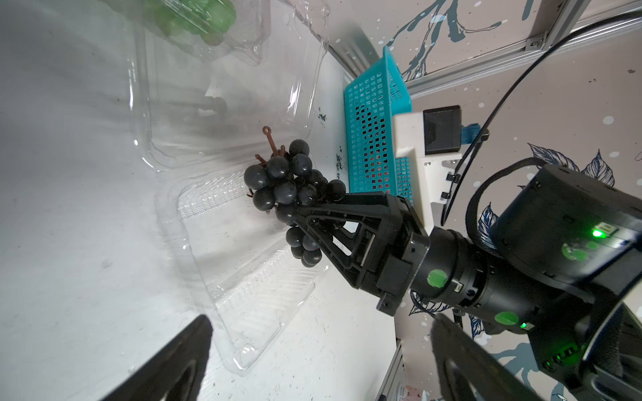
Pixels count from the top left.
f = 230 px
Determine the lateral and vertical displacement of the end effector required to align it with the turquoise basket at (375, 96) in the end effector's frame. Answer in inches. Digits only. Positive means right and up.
4.2, 2.0

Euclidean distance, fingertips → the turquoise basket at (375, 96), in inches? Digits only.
16.6

